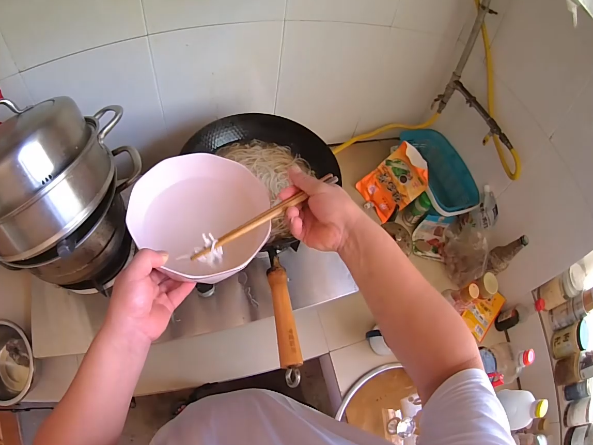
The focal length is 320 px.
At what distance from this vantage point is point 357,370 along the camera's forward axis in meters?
0.711

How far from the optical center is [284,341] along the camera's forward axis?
429mm

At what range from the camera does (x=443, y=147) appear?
3.247 feet

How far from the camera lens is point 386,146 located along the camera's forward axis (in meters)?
1.085

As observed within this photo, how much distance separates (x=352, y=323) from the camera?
29.60 inches

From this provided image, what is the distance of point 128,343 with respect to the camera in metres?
0.301

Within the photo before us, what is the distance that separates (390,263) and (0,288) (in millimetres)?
970

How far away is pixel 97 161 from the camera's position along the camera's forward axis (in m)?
0.398

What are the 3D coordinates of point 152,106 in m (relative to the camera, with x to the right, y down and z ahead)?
(-0.329, -0.278, 0.660)

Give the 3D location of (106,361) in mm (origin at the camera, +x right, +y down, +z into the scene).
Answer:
(-201, 158, 281)

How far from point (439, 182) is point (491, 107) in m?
0.380

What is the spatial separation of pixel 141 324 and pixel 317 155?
47.5 centimetres

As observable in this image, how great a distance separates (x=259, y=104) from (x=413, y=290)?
62.4 centimetres

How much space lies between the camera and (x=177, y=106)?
0.692m

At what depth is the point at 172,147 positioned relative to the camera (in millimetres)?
785

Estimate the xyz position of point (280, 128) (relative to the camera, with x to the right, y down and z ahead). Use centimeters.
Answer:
(-3.1, -21.0, 68.9)

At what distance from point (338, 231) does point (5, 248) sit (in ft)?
1.584
